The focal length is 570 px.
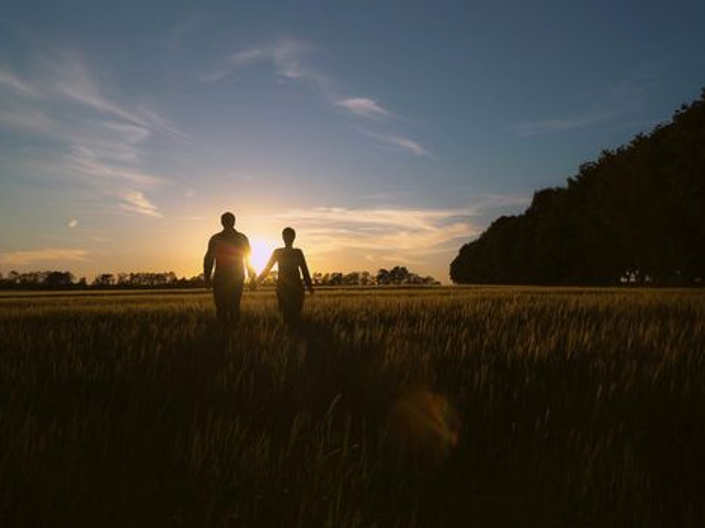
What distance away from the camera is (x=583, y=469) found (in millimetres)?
3080

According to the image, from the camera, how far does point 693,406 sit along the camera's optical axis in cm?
447

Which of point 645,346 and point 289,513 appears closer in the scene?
point 289,513

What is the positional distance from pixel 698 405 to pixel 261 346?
191 inches

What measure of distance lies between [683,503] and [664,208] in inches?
2068

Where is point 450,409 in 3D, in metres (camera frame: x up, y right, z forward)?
(-1.08, 0.72, 4.33)

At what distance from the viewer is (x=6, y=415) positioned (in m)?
3.46

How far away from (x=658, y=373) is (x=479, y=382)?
160 cm

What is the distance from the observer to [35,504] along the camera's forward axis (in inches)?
92.1

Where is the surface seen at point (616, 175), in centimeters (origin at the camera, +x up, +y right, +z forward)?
(811, 2411, 5470)

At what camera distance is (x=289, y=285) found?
471 inches

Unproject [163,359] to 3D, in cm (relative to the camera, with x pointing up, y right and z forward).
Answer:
(-102, -202, 600)

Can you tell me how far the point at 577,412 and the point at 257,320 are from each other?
8.59 metres

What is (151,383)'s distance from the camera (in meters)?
4.77

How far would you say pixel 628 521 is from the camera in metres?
2.66

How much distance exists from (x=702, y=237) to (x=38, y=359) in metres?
53.5

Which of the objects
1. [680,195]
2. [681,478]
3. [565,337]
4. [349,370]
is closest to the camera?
[681,478]

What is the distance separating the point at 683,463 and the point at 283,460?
2.37m

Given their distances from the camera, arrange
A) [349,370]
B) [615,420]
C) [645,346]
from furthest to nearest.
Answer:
[645,346] → [349,370] → [615,420]

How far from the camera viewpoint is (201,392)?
461 cm

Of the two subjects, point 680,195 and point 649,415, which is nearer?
point 649,415

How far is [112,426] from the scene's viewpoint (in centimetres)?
365

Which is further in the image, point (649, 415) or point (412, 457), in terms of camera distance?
point (649, 415)
